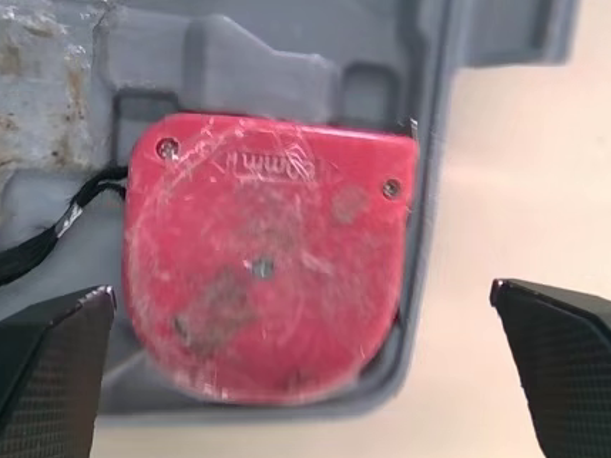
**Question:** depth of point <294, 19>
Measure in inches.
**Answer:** Approximately 4.8 inches.

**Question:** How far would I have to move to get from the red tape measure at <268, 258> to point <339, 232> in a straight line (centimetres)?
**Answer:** Best guess: 1.5 centimetres.

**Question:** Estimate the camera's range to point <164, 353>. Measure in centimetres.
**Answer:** Somewhere near 10.6 centimetres.

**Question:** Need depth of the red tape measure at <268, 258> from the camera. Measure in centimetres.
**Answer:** The red tape measure at <268, 258> sits about 11.0 centimetres away.

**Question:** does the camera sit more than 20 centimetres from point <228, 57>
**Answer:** no

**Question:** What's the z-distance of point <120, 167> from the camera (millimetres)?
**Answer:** Around 119 millimetres.

